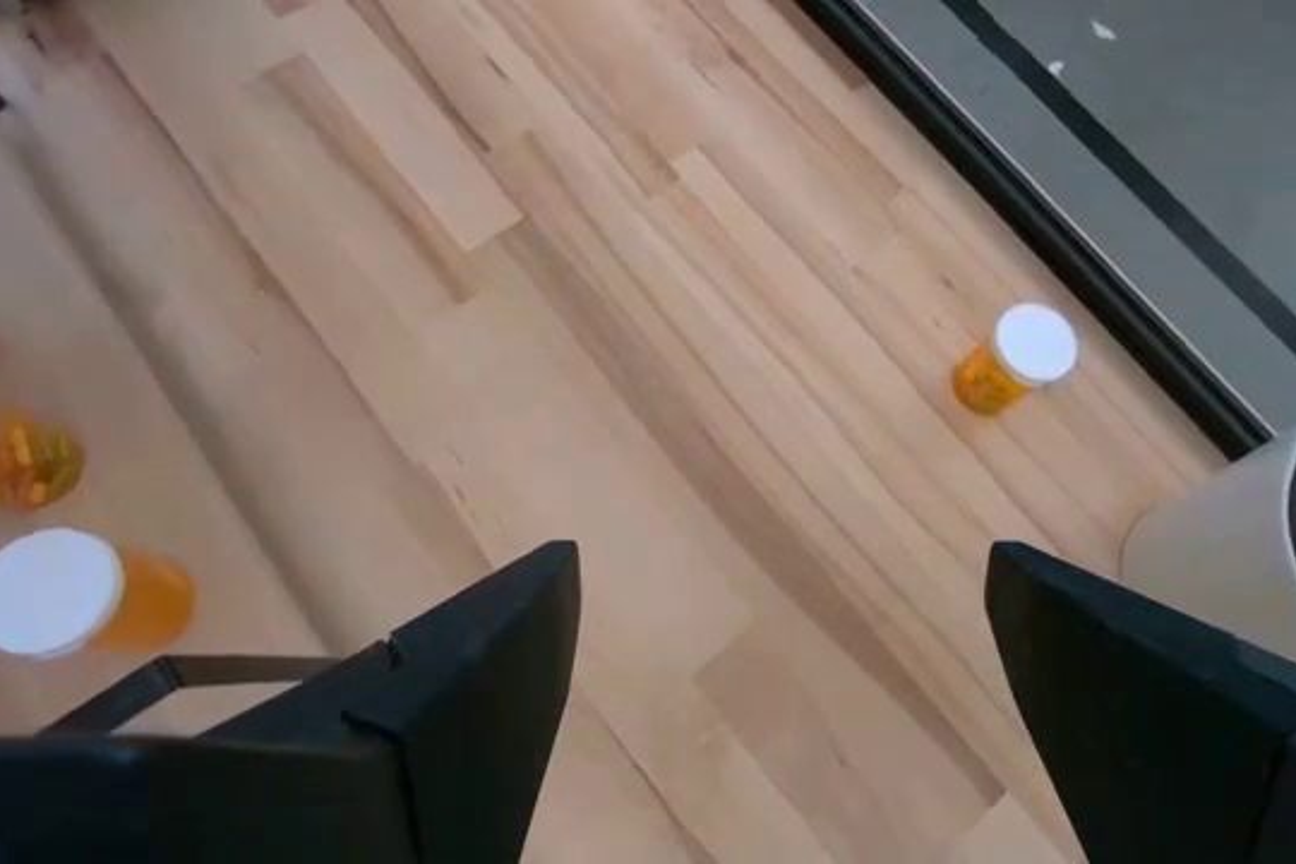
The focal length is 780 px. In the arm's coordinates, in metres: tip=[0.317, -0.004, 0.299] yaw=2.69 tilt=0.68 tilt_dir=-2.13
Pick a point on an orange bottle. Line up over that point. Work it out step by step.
Orange bottle: at (70, 591)
Where the gripper would land: (688, 659)
Gap right in the image ≈ -0.232 m
Gap up in the image ≈ 0.018 m
Image right, in the arm's axes = (cos(yaw), sin(yaw)) = (cos(2.69), sin(2.69)) = (-0.900, 0.436)
Image up, in the arm's axes = (-sin(yaw), cos(yaw)) = (-0.436, -0.900)
Move = gap right × image right + gap up × image up = -0.232 × (-0.900, 0.436) + 0.018 × (-0.436, -0.900) = (0.201, -0.117) m
Target = tip + move = (0.317, -0.004) + (0.201, -0.117) = (0.518, -0.121) m
Distance to move = √(0.201² + (-0.117)²) = 0.233 m
Already lined up (within 0.02 m)? 0.233 ≥ 0.02, so no
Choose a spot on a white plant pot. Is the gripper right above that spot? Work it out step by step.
White plant pot: at (1208, 560)
Where the gripper would land: (688, 659)
Gap right in the image ≈ 0.243 m
Gap up in the image ≈ 0.044 m
Image right, in the arm's axes = (cos(yaw), sin(yaw)) = (cos(2.69), sin(2.69)) = (-0.900, 0.436)
Image up, in the arm's axes = (-sin(yaw), cos(yaw)) = (-0.436, -0.900)
Move = gap right × image right + gap up × image up = 0.243 × (-0.900, 0.436) + 0.044 × (-0.436, -0.900) = (-0.238, 0.066) m
Target = tip + move = (0.317, -0.004) + (-0.238, 0.066) = (0.079, 0.062) m
Distance to move = √((-0.238)² + 0.066²) = 0.247 m
Lined up (within 0.02 m)? 0.247 ≥ 0.02, so no
